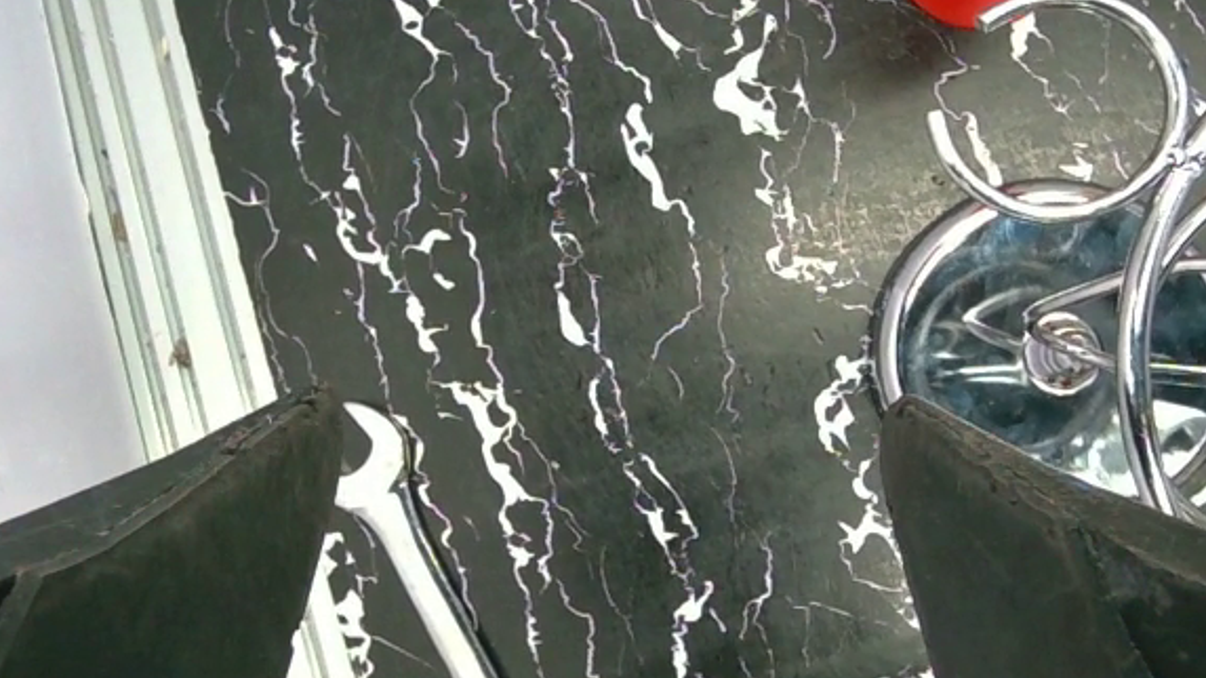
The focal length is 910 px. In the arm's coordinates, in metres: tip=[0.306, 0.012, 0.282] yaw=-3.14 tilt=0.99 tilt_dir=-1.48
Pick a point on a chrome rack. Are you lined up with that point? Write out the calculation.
Chrome rack: at (954, 359)
Spot straight below the gripper: (689, 402)
Gap right in the image ≈ 0.116 m
Gap up in the image ≈ 0.019 m
Image right, in the arm's axes = (cos(yaw), sin(yaw)) = (cos(-3.14), sin(-3.14)) = (-1.000, -0.002)
Image up, in the arm's axes = (-sin(yaw), cos(yaw)) = (0.002, -1.000)
Move = gap right · image right + gap up · image up = 0.116 · (-1.000, -0.002) + 0.019 · (0.002, -1.000) = (-0.116, -0.019) m
New position = tip + move = (0.306, 0.012) + (-0.116, -0.019) = (0.190, -0.007) m
Length of the move = √((-0.116)² + (-0.019)²) = 0.118 m
Lined up (within 0.02 m)? 0.118 ≥ 0.02, so no
